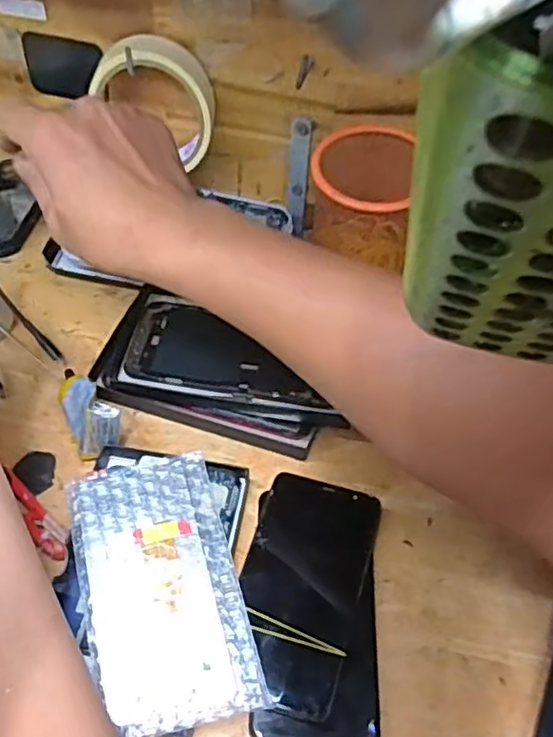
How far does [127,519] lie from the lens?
38.3cm

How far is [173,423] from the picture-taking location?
1.528 ft

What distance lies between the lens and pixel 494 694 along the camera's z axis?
0.35 m

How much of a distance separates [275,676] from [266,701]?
0.02 meters

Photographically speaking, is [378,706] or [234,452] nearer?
[378,706]

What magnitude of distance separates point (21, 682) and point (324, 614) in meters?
0.18

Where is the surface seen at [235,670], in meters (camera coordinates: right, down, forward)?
(-0.022, 0.164, 0.325)

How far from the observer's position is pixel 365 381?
32.1 cm

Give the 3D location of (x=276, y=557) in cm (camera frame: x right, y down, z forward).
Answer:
(0.0, 11.7, 38.5)

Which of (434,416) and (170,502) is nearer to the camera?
(434,416)

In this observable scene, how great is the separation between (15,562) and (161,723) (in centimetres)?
11.3

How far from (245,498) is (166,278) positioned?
15.2cm

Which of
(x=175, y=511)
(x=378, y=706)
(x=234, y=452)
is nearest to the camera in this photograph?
(x=378, y=706)

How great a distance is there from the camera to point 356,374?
1.062ft

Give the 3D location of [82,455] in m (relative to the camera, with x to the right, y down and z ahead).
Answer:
(-0.136, 0.061, 0.441)

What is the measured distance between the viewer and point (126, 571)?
361 millimetres

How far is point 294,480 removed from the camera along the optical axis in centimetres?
42.0

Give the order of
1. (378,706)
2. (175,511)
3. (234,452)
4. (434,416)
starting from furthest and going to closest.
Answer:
(234,452), (175,511), (378,706), (434,416)

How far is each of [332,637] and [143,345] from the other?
25.6 centimetres

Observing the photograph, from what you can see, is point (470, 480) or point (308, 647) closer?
point (470, 480)

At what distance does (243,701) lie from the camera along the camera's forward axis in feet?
1.03

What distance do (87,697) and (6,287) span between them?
37.4 cm

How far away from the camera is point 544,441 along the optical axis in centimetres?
27.0
